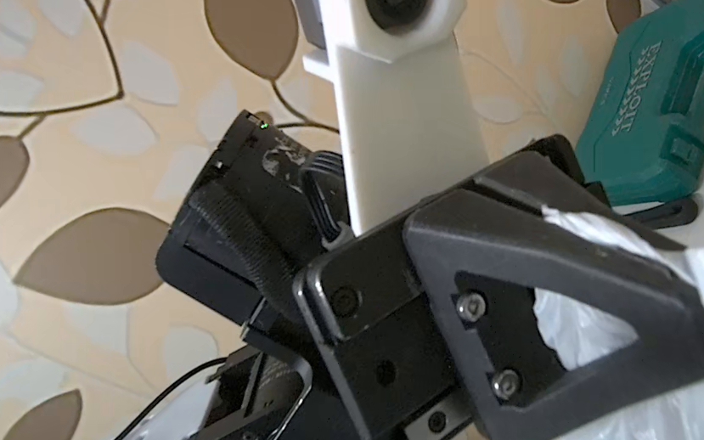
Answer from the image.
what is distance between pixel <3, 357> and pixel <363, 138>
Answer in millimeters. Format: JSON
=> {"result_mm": 618}
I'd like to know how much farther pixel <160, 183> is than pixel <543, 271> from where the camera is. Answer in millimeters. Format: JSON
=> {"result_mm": 541}
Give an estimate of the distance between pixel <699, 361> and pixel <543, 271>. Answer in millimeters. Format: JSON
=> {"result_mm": 35}
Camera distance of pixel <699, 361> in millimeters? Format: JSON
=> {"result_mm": 93}
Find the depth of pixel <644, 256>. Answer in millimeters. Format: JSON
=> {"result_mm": 104}
